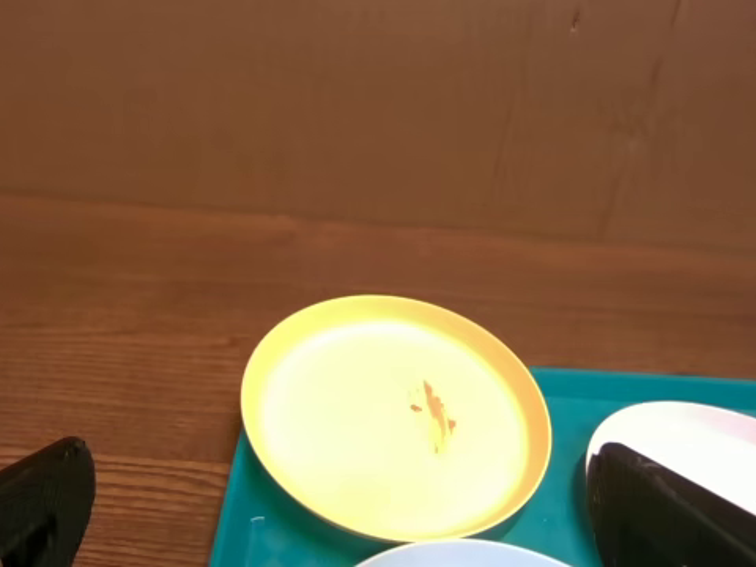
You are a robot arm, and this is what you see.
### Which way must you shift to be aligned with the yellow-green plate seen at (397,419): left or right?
right

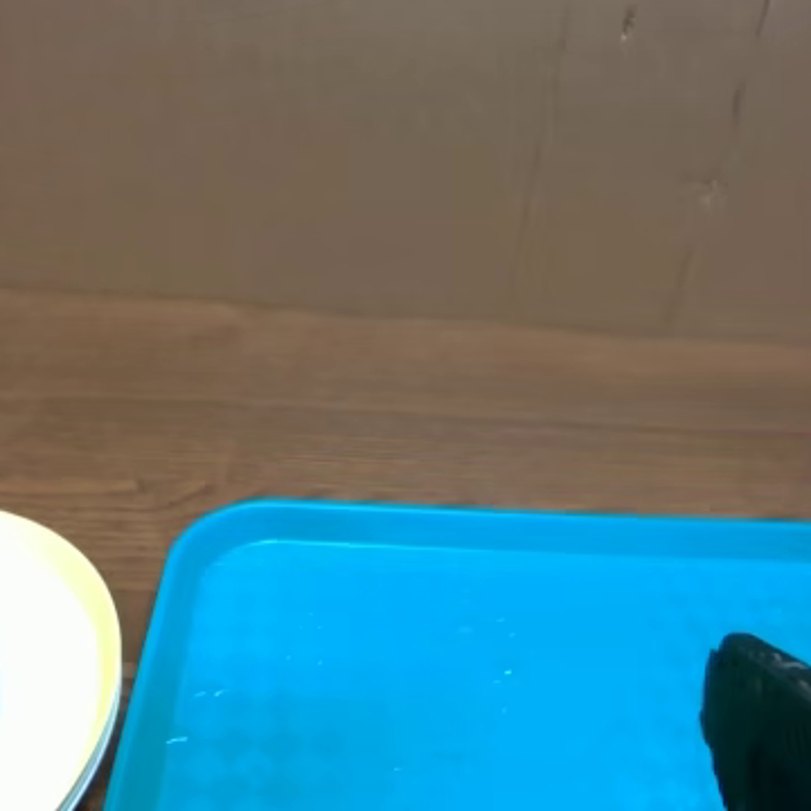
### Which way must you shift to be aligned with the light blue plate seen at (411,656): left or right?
right

